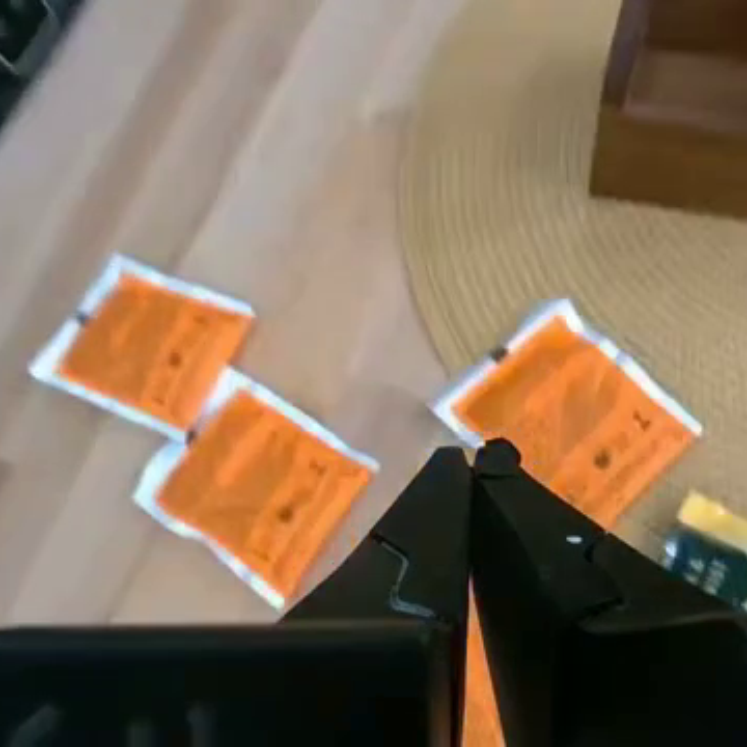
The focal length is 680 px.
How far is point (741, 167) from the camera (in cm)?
24.5
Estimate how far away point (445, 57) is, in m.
0.32
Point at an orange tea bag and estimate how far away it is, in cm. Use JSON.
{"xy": [137, 353], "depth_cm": 28.4}
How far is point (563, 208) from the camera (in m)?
0.28
